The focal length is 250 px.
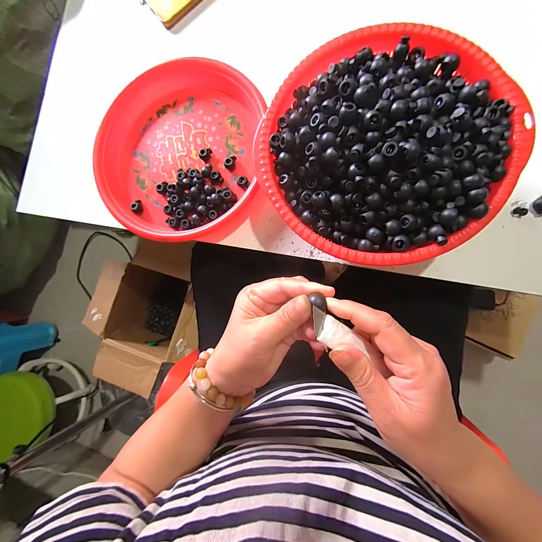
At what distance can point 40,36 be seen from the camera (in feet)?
1.420

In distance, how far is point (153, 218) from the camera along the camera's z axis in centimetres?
35.3

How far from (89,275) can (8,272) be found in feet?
0.702

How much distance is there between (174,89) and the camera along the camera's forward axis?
0.367 metres

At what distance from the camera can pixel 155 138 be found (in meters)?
0.368

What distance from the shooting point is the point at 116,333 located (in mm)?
670

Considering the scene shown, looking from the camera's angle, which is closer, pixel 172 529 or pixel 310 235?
pixel 172 529

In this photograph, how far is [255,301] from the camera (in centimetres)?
21.3

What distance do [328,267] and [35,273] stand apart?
1.057 metres

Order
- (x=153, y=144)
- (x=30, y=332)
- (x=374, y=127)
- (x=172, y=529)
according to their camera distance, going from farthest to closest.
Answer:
(x=30, y=332) > (x=153, y=144) > (x=374, y=127) > (x=172, y=529)

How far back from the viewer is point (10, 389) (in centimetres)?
71.0

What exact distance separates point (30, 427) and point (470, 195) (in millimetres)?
1120

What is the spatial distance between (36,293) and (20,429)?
0.497 m

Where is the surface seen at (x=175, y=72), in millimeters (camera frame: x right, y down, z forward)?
(-137, -283, 355)

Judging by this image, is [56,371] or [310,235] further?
[56,371]

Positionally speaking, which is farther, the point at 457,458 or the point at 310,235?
the point at 310,235

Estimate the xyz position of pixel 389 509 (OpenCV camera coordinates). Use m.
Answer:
(0.080, 0.161, 0.167)

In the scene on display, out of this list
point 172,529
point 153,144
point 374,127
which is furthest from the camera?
point 153,144

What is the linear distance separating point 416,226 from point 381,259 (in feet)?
0.148

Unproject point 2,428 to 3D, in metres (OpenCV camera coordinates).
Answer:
(-0.760, 0.447, 0.704)

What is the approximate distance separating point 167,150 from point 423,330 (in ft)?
1.645

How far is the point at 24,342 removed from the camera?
0.885m

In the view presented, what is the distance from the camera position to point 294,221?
0.247 m
